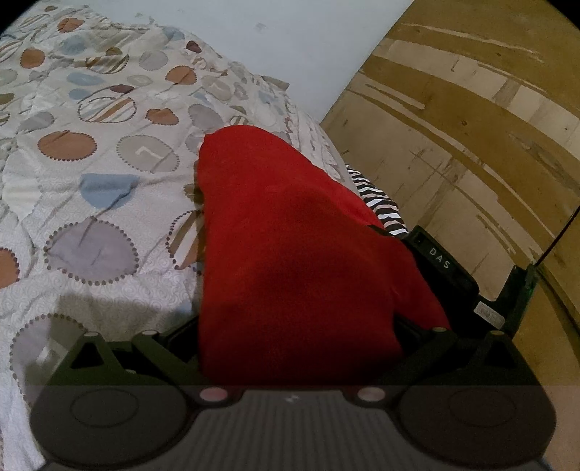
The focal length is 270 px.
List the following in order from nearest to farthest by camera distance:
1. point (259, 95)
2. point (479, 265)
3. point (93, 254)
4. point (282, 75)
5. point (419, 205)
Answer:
point (93, 254)
point (259, 95)
point (479, 265)
point (419, 205)
point (282, 75)

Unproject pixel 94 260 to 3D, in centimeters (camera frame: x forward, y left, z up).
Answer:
(13.2, 12.2, -0.5)

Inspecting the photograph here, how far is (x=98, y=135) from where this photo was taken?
0.202m

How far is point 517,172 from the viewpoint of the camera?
1.902 feet

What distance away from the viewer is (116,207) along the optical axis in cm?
16.7

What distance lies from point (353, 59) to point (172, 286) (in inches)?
64.16

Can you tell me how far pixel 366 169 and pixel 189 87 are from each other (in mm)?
899

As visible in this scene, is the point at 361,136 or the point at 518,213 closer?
the point at 518,213

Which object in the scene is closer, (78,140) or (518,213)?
(78,140)

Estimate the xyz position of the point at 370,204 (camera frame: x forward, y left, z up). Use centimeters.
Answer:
(67.4, -20.0, 12.3)

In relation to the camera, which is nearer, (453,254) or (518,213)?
(518,213)

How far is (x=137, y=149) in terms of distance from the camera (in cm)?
22.7

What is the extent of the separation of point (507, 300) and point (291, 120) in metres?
0.555

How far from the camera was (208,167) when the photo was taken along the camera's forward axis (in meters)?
0.225

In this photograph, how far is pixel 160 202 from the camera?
0.202 meters

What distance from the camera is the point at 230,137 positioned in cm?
23.4

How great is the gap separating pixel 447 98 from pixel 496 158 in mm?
349

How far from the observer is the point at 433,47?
2.835 ft

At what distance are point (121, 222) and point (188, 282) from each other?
0.219 ft

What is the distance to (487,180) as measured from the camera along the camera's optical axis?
667 mm

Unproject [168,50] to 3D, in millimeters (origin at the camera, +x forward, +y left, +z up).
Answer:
(381, 250, 402)

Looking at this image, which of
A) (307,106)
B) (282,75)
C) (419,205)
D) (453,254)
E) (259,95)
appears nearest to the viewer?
(259,95)

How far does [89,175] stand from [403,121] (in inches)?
45.41
